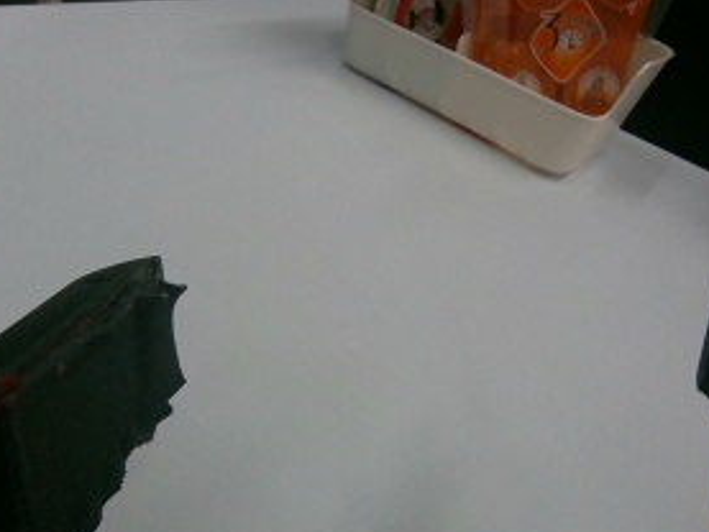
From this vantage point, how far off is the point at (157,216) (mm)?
257 mm.

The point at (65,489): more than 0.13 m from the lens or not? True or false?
False.

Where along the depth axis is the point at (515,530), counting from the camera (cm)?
17.9 cm.

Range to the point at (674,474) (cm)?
21.3 cm.

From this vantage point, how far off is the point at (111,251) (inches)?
9.2 in.

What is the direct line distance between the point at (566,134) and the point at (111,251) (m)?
0.291 m.

